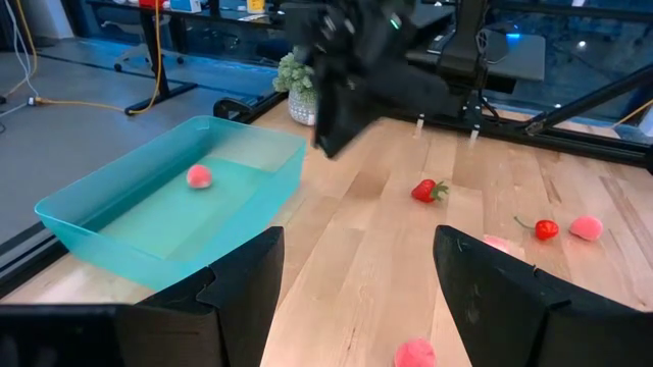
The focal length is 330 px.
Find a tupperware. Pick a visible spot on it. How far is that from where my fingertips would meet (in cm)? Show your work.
Where the fingertips would meet: at (359, 244), depth ≈ 11.0 cm
Tupperware: at (154, 234), depth ≈ 38.3 cm
Ahead = object depth - fingertip depth = 38.3 - 11.0 = 27.3 cm
Right of the fingertips ≈ -21.4 cm
Down from the fingertips ≈ 3.7 cm
Straight-line distance = √(ahead² + right² + down²) = √(27.3² + (-21.4)² + 3.7²) = 34.9 cm
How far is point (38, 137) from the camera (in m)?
2.518
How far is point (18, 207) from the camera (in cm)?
186.1
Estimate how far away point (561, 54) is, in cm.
304.9
